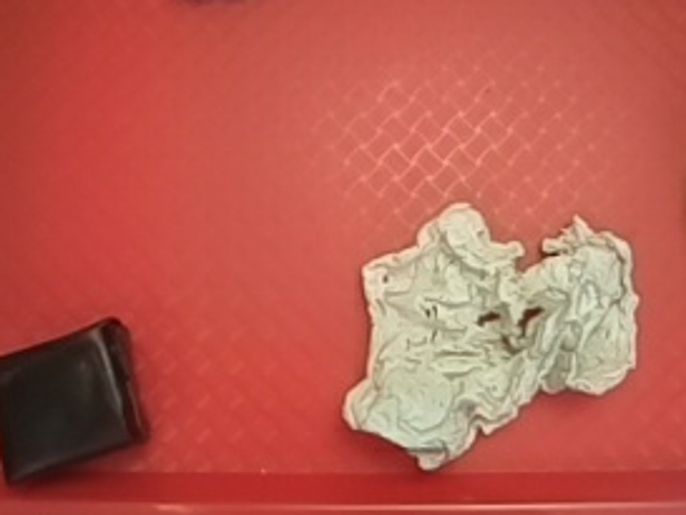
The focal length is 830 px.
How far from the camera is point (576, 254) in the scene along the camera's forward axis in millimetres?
276

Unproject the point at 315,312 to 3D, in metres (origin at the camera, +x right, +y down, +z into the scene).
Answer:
(-0.010, 0.020, 0.294)

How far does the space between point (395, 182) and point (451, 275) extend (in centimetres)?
4.2

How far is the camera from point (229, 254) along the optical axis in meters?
0.30

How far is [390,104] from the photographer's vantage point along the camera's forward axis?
0.30 metres

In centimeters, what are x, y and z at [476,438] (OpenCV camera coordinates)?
(4.6, 6.3, 28.4)

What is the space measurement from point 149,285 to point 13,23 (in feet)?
0.37

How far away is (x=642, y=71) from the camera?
300 mm

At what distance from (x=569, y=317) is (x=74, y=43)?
20.4 centimetres

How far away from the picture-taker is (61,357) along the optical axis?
0.898ft

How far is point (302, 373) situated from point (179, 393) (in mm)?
44

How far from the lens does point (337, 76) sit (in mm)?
304

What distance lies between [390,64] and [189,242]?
0.320 ft

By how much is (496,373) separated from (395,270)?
49 millimetres

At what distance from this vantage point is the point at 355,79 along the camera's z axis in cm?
30.4

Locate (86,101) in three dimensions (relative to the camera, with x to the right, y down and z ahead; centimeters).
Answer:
(-9.4, -5.7, 30.7)

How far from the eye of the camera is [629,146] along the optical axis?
11.70 inches

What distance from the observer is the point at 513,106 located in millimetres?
301
